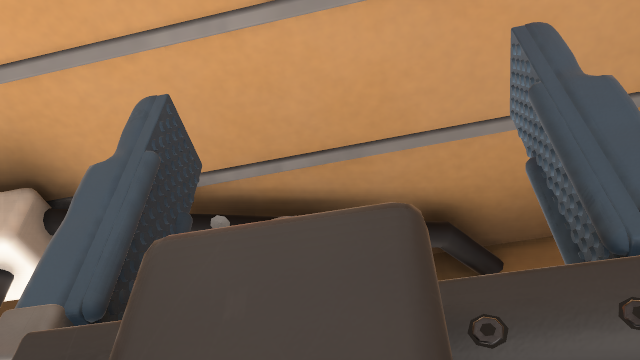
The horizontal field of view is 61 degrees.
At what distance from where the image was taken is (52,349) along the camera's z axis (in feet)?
0.26

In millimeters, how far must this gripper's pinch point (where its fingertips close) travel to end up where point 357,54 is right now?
70

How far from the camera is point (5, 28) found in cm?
21.4

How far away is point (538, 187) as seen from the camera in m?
0.13

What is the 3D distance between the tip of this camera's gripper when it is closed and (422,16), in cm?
7.5

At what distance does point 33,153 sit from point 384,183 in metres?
0.17

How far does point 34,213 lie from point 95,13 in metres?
0.11

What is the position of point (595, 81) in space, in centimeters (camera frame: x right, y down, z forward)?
(5.8, -2.1, 11.4)

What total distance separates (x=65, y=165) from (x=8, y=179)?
3.3cm

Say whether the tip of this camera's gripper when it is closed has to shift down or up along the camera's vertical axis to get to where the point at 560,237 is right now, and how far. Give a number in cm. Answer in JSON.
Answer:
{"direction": "down", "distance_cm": 3.5}

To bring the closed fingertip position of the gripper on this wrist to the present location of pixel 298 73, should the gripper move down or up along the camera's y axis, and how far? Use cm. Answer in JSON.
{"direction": "up", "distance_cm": 2.2}

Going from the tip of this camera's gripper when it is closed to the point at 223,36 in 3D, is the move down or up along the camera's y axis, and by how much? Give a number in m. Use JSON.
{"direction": "up", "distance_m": 0.035}

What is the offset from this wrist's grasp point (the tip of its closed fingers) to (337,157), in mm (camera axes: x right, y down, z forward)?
(2, 12, 97)

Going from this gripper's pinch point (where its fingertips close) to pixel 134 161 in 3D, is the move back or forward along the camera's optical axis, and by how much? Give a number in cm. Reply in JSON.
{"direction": "back", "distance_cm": 2.5}

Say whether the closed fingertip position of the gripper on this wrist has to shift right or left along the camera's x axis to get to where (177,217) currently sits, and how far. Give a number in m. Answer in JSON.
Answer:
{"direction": "left", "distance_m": 0.045}

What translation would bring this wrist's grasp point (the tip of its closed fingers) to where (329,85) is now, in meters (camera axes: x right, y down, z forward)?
(-0.002, -0.018, 0.073)

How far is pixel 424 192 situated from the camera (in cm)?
27.1

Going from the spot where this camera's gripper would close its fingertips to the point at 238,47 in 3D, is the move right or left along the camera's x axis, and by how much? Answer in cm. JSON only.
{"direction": "left", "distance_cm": 3.9}

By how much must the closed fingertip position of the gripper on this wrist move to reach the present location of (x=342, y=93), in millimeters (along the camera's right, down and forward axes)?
(4, -15, 76)

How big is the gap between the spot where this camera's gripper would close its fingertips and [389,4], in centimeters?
7.0
